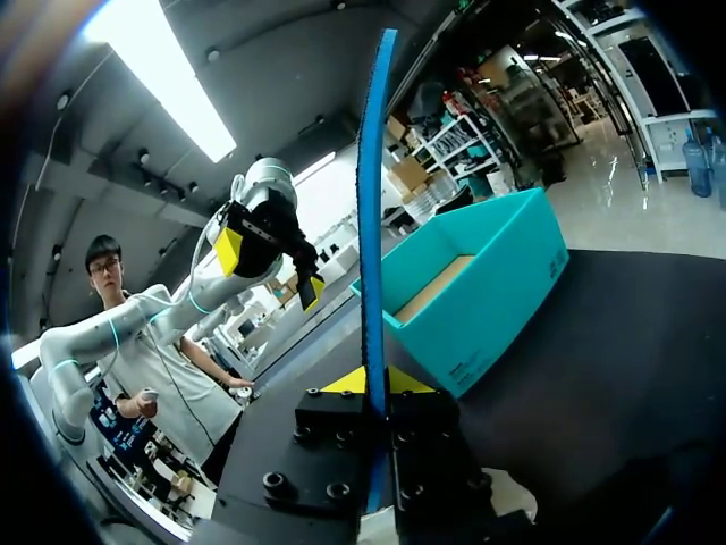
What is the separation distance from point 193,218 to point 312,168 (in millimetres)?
2507

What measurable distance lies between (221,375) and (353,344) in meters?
0.734

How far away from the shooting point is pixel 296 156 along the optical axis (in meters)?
4.204

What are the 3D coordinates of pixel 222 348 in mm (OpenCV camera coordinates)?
(-1347, 589, 1683)

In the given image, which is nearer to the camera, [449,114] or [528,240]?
[528,240]

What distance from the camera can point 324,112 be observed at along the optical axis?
3.940 meters

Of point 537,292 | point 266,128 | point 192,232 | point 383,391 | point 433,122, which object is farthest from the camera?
point 192,232

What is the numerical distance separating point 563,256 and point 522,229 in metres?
0.121

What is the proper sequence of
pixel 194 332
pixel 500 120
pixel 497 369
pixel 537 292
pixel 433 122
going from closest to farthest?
pixel 497 369 → pixel 537 292 → pixel 194 332 → pixel 500 120 → pixel 433 122

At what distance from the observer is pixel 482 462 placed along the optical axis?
173 millimetres

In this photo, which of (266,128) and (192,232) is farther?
(192,232)

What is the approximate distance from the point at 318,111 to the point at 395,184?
2.795 m

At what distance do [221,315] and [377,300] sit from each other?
1.881 m

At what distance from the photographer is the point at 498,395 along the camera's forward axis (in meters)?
0.234

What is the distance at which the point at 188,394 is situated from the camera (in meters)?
0.618

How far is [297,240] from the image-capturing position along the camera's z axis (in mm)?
294

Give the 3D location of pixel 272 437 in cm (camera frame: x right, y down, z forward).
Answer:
(-26.7, 39.8, 46.1)

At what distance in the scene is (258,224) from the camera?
0.251 metres

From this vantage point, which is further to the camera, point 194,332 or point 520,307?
point 194,332

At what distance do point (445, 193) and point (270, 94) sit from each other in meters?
2.873

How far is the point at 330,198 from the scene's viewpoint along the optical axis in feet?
14.618

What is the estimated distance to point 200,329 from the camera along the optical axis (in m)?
1.452

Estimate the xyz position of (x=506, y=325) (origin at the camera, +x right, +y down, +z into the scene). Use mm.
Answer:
(167, 60, 277)
